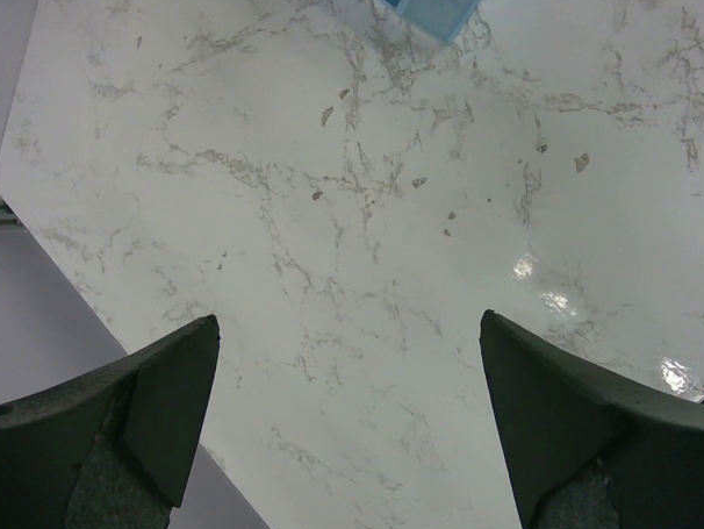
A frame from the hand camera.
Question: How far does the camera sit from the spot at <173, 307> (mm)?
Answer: The camera is 461mm from the spot at <173, 307>.

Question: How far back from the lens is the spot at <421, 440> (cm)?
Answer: About 34.8cm from the camera.

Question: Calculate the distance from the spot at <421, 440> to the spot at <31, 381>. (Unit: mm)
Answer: My estimate is 413mm.

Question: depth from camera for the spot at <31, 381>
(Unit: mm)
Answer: Depth: 478mm.

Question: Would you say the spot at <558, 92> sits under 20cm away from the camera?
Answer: No.

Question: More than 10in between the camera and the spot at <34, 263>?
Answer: Yes.

